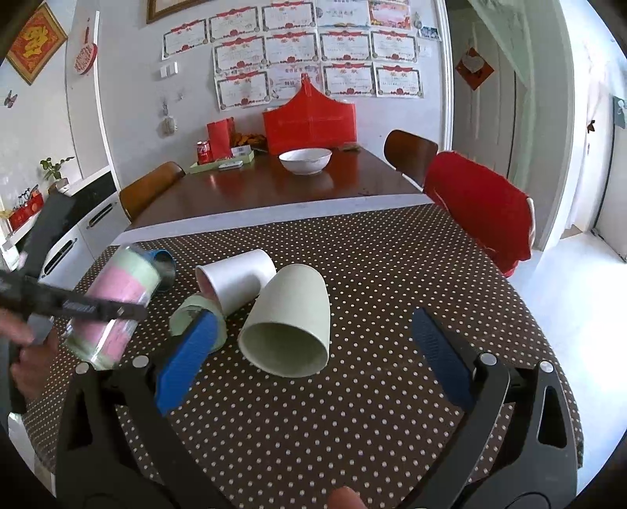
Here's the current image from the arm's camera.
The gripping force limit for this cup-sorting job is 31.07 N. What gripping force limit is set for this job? The gripping force limit is 31.07 N.
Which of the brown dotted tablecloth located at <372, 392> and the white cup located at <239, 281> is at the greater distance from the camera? The white cup.
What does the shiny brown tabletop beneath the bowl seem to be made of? It seems to be made of polished wood.
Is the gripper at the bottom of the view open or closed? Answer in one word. Open
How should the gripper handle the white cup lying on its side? Grip it gently around its sides and lift slowly so it doesn't roll or knock the cups next to it.
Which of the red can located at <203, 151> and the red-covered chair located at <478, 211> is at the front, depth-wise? The red-covered chair.
